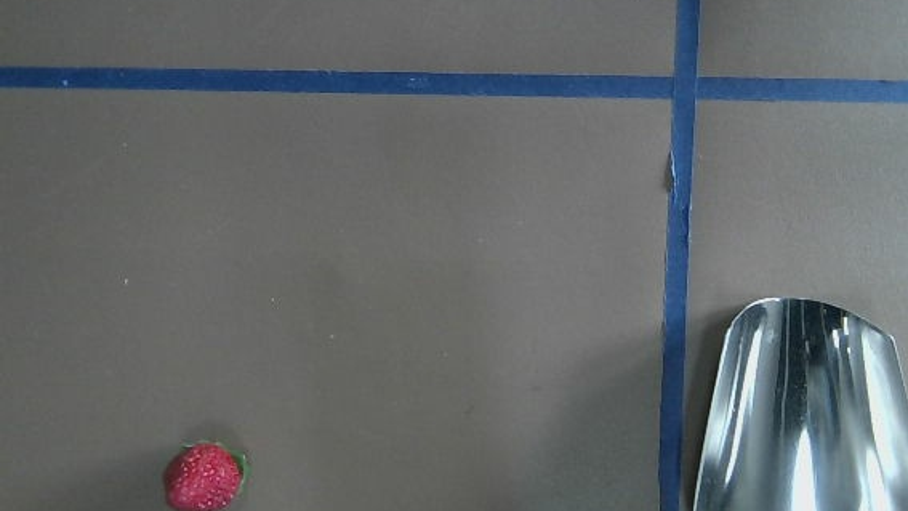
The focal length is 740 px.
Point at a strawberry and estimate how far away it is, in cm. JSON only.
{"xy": [204, 474], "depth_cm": 32.7}
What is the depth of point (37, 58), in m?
0.35
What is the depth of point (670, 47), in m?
0.33
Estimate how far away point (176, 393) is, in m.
0.35
